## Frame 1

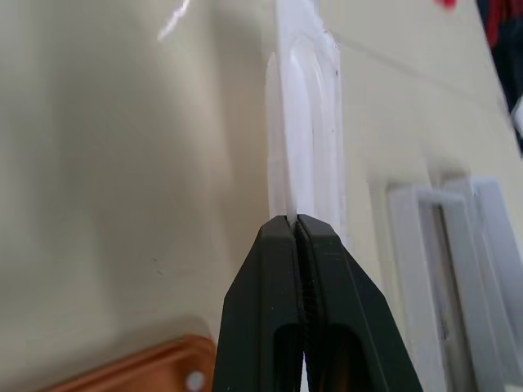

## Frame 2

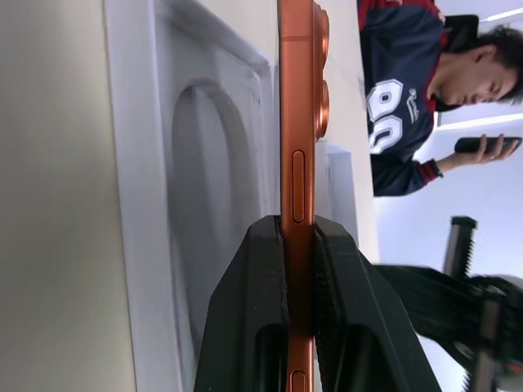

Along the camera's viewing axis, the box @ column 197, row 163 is 5.6 inches out.
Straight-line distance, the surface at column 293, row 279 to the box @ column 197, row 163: 3.2 inches.
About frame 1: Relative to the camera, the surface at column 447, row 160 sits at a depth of 13.2 inches.
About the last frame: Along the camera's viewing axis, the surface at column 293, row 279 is 3.2 inches out.
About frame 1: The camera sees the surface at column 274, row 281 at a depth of 2.6 inches.
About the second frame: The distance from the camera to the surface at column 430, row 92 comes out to 37.4 inches.
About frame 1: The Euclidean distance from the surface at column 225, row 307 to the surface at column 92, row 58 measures 4.4 inches.
